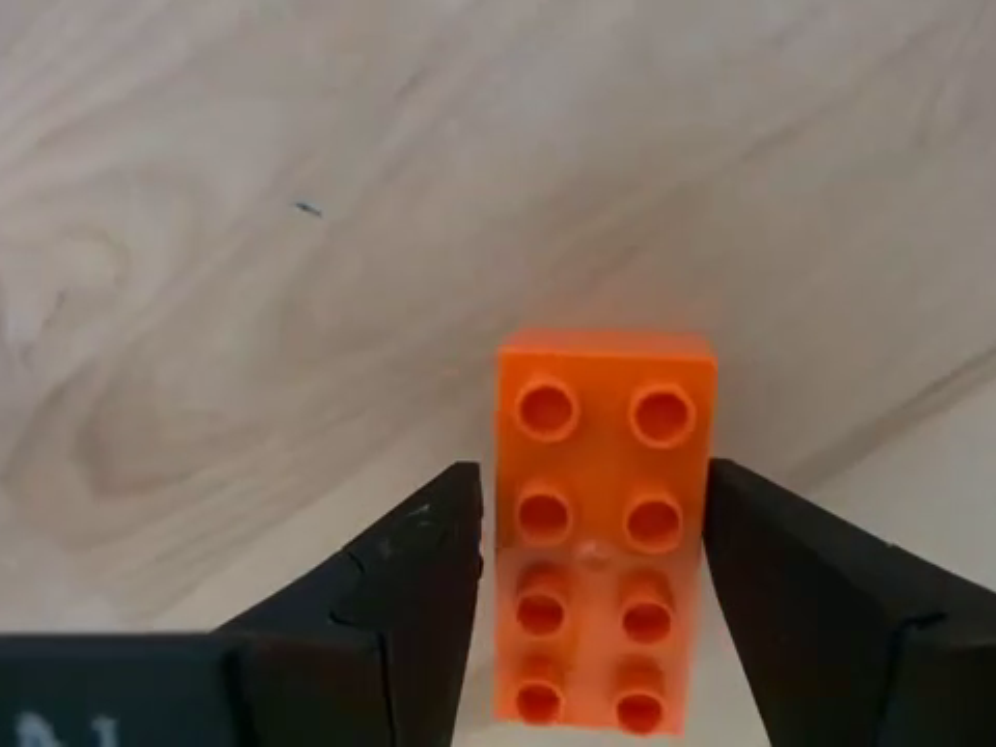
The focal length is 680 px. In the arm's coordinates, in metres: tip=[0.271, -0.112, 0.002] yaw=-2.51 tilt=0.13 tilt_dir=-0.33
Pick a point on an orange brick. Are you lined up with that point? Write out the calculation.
Orange brick: at (604, 447)
Spot straight below the gripper: (586, 498)
Offset right in the picture ≈ 0.002 m
Offset up in the picture ≈ 0.012 m
Picture right, in the arm's axes = (cos(yaw), sin(yaw)) = (cos(-2.51), sin(-2.51)) = (-0.807, -0.590)
Picture up, in the arm's axes = (-sin(yaw), cos(yaw)) = (0.590, -0.807)
Move = offset right × picture right + offset up × picture up = 0.002 × (-0.807, -0.590) + 0.012 × (0.590, -0.807) = (0.005, -0.011) m
New position = tip + move = (0.271, -0.112) + (0.005, -0.011) = (0.276, -0.123) m
Distance to move = √(0.005² + (-0.011)²) = 0.012 m
Lined up (within 0.02 m)? 0.012 < 0.02, so yes
